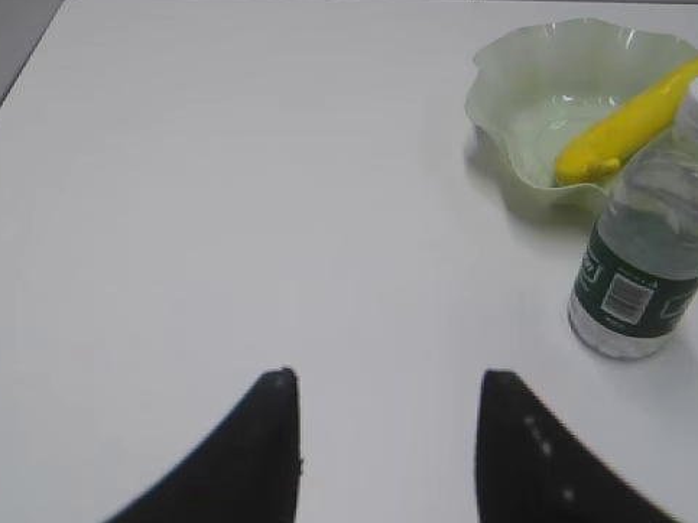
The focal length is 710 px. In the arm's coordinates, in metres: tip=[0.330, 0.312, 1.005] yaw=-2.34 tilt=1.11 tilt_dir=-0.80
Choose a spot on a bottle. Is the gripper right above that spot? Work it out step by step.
Bottle: at (653, 243)
Spot straight below the gripper: below the image
Error right in the image ≈ 0.141 m
Error up in the image ≈ 0.178 m
Image right, in the arm's axes = (cos(yaw), sin(yaw)) = (cos(-2.34), sin(-2.34)) = (-0.696, -0.718)
Image up, in the arm's axes = (-sin(yaw), cos(yaw)) = (0.718, -0.696)
Move = error right × image right + error up × image up = 0.141 × (-0.696, -0.718) + 0.178 × (0.718, -0.696) = (0.030, -0.225) m
Goal = tip + move = (0.330, 0.312) + (0.030, -0.225) = (0.360, 0.087) m
Distance to move = √(0.030² + (-0.225)²) = 0.227 m
Lined up (within 0.02 m)? 0.227 ≥ 0.02, so no
